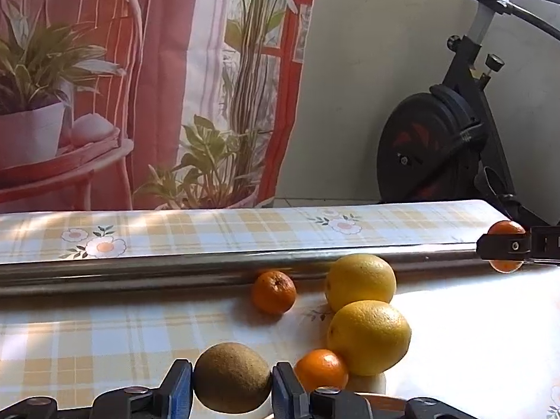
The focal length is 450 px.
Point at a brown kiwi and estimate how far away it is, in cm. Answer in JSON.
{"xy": [232, 378], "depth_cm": 14.0}
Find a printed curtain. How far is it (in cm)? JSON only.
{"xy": [31, 44], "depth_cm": 49.6}
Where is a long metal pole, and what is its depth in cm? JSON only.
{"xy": [60, 274], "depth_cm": 32.4}
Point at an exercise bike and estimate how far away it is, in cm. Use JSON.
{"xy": [475, 138], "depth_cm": 103.6}
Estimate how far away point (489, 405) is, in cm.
28.7
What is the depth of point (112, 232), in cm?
42.8
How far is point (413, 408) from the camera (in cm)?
8.9
